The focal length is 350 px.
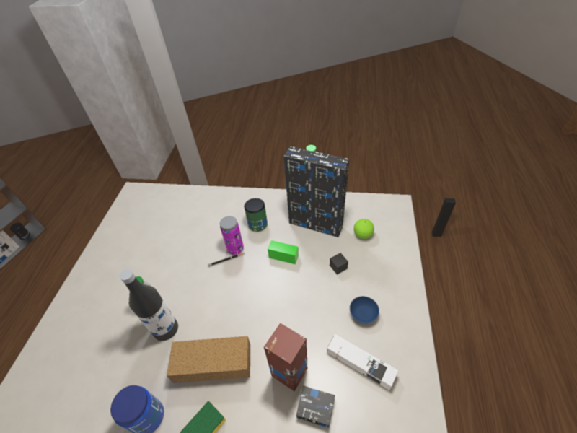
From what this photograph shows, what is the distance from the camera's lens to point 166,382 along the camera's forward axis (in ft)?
3.134

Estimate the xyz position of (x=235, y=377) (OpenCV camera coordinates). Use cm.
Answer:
(-14.3, 43.5, 94.8)

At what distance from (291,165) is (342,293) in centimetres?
43.0

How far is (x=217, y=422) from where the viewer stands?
857 millimetres

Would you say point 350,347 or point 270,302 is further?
point 270,302

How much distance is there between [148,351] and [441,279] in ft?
5.689

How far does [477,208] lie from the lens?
8.176ft

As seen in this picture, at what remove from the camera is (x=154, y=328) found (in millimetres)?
970

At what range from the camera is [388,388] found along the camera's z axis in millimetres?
907

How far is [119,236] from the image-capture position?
4.305 ft

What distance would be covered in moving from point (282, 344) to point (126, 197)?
995 millimetres

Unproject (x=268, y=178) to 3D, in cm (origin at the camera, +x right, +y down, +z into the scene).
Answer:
(-15.9, -30.4, 281.9)

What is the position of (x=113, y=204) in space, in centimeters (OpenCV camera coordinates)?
(-71.0, -4.8, 142.7)

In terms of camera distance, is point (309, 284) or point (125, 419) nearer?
point (125, 419)

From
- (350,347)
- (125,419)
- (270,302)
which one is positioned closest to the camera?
(125,419)

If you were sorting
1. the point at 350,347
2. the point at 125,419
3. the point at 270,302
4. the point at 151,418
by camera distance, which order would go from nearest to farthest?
the point at 125,419 < the point at 151,418 < the point at 350,347 < the point at 270,302

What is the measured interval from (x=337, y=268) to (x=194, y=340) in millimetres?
477

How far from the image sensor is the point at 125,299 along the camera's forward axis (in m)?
1.131

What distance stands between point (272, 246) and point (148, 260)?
444 millimetres

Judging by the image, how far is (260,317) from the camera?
3.499ft

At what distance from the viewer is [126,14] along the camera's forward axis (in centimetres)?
236.3

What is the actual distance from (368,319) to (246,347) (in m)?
0.366

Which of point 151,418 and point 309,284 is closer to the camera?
point 151,418
